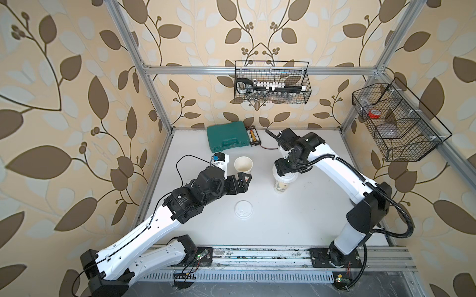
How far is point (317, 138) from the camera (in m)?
0.569
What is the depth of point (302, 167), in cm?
72.2
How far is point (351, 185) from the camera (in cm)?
47.0
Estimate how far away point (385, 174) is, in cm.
91.5
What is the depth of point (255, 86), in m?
0.843
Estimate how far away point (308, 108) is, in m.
1.147
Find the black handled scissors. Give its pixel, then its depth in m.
(244, 85), 0.852 m
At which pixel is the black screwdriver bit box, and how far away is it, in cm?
(252, 128), 122.5 cm
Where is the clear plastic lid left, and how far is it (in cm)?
(243, 209), 87.7 cm
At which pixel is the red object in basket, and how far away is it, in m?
(371, 114), 0.828 m
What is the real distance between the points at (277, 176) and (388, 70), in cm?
75.5
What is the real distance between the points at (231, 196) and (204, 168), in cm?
15.7
